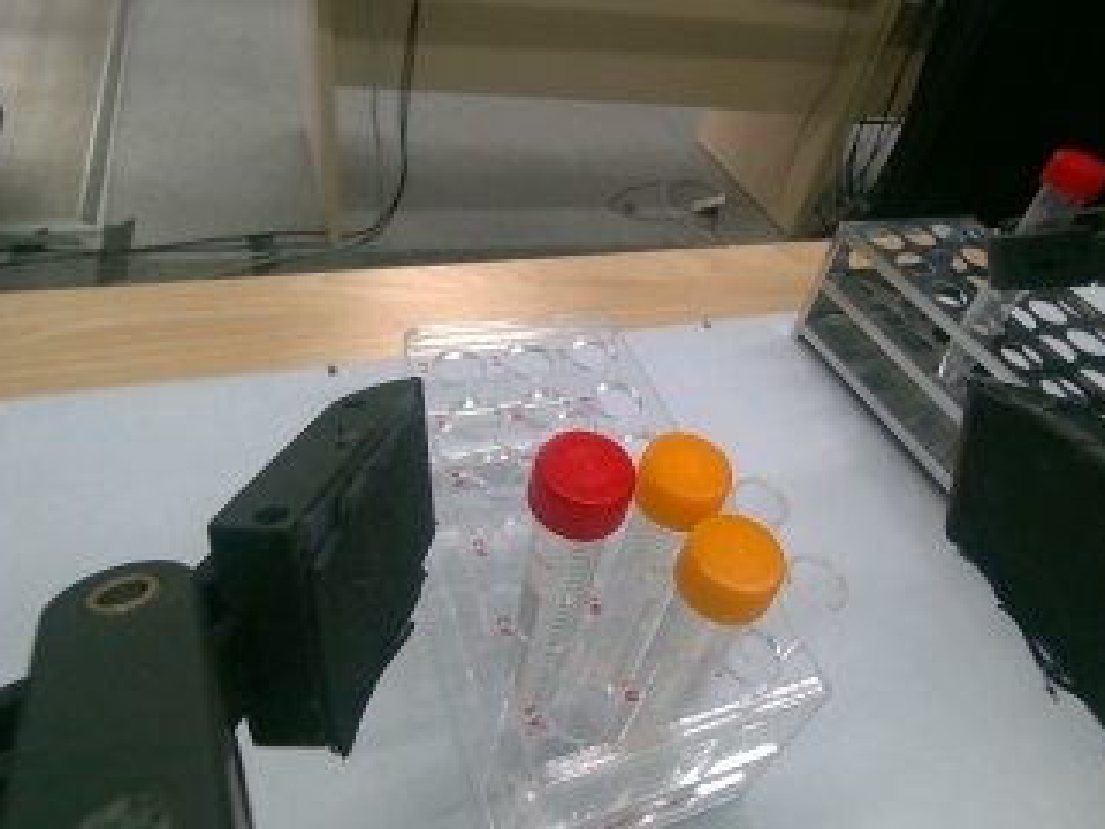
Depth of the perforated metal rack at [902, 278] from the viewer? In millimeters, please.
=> About 353 millimeters
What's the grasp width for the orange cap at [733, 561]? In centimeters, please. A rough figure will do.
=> About 2 centimeters
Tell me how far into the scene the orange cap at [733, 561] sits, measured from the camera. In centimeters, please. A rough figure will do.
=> About 15 centimeters
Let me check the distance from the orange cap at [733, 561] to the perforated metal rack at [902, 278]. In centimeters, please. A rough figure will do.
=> About 25 centimeters
